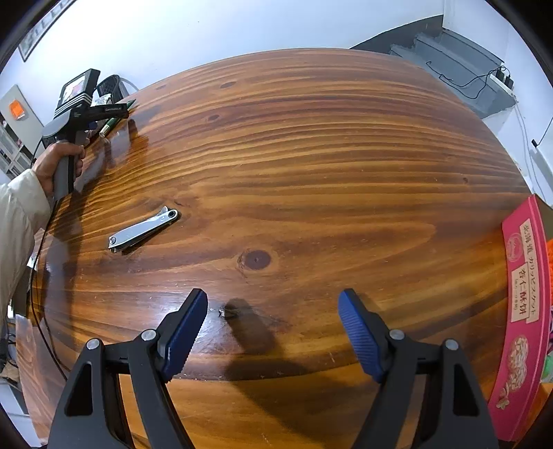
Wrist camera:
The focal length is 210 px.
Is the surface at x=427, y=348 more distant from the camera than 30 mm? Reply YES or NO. YES
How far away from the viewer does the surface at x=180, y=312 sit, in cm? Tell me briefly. The camera sees the surface at x=180, y=312 at a depth of 9.1 cm.
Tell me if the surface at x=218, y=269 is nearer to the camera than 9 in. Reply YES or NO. YES
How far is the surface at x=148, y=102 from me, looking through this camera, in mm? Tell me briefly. From the lens, the surface at x=148, y=102 is about 329 mm away.
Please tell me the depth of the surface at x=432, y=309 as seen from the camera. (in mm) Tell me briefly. Along the camera's viewing axis, the surface at x=432, y=309 is 112 mm out.
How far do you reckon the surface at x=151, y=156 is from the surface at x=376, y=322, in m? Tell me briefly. Measured point to point, the surface at x=151, y=156 and the surface at x=376, y=322 are 0.282 m apart.
